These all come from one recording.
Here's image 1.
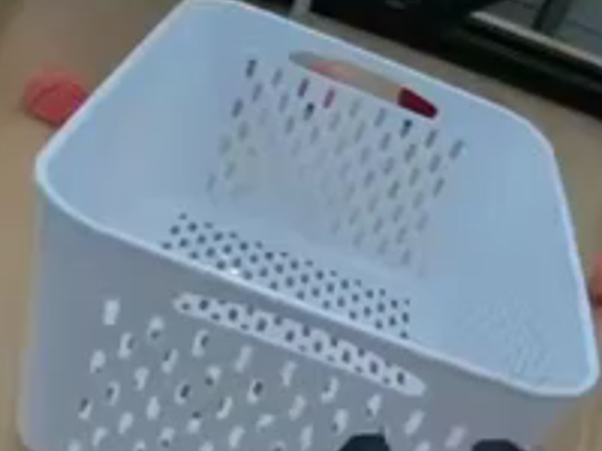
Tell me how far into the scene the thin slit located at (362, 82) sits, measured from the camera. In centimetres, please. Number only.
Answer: 41.3
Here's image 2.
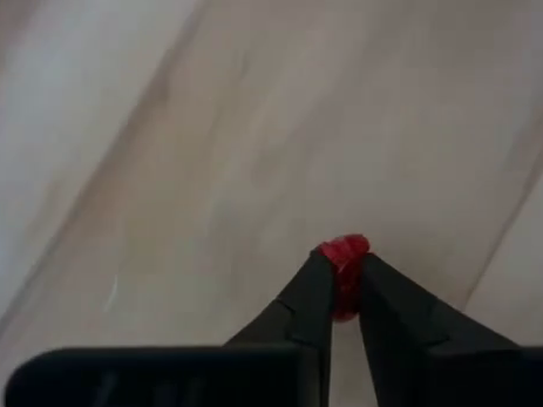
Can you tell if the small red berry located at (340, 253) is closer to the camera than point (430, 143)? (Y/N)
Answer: Y.
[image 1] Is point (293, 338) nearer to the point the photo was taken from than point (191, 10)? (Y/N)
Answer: Y.
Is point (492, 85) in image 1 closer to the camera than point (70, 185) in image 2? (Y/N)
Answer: N.
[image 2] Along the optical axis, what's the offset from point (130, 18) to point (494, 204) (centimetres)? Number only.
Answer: -4.7
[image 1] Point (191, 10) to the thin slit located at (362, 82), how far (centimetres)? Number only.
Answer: 7.8
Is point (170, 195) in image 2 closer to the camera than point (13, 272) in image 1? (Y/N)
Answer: Y.
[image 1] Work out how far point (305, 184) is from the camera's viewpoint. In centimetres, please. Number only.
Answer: 42.0
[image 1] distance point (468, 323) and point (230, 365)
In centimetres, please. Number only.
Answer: 12.4
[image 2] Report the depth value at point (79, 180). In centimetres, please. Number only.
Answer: 16.3
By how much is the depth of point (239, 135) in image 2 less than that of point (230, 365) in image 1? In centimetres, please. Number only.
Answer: 10.3
